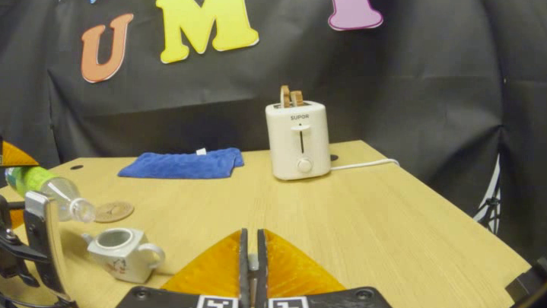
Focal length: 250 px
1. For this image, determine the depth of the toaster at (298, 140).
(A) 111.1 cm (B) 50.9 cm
B
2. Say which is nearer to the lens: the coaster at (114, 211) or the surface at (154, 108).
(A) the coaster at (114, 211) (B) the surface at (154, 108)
A
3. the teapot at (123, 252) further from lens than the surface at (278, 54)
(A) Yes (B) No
B
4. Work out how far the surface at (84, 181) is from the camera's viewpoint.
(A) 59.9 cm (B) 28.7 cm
A
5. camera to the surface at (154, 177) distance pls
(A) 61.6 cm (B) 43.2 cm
A
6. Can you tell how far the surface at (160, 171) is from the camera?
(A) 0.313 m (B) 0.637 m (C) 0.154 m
B
